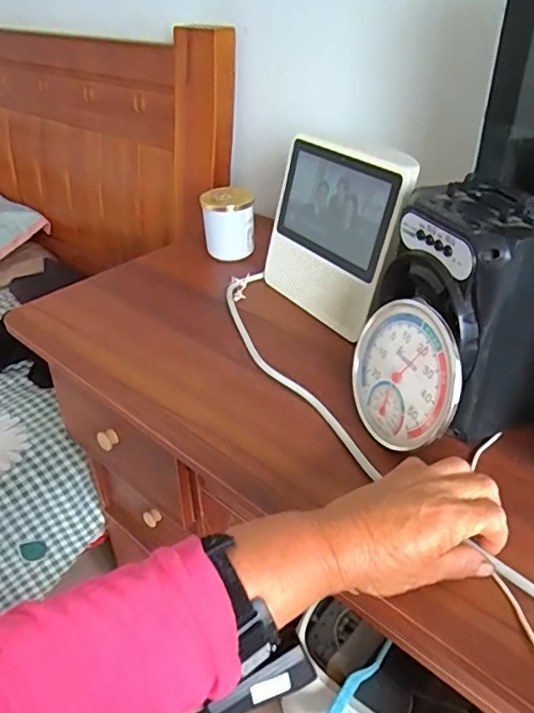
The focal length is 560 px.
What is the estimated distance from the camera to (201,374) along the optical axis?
1.922 ft

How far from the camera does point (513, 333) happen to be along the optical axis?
0.430 m

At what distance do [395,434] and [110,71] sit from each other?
83.0 centimetres

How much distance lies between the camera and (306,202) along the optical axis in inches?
25.27

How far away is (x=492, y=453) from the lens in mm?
477

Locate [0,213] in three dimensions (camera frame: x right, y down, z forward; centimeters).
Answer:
(-59.5, -31.8, 125.6)

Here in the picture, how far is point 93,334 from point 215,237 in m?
0.221

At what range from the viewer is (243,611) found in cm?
32.2

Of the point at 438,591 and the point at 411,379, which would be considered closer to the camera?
the point at 438,591

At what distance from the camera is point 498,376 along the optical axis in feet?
1.483

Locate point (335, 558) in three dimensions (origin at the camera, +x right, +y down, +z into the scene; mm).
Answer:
(42, 124, 347)

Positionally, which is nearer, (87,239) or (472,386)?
(472,386)

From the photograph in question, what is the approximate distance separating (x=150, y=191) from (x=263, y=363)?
569 mm

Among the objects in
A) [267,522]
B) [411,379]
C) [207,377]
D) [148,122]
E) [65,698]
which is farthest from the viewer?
[148,122]

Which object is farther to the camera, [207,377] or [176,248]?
[176,248]

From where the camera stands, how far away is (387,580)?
1.166 ft

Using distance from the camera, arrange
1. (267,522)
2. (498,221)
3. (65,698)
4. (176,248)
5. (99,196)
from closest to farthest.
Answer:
(65,698) < (267,522) < (498,221) < (176,248) < (99,196)

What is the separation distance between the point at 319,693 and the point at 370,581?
0.543 metres

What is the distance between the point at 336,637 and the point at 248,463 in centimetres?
63.2

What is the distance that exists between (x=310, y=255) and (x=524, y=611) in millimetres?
428

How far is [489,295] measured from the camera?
0.408 metres

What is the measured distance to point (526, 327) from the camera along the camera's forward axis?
1.423 ft

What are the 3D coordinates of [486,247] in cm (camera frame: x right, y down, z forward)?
(15.3, -7.6, 39.2)
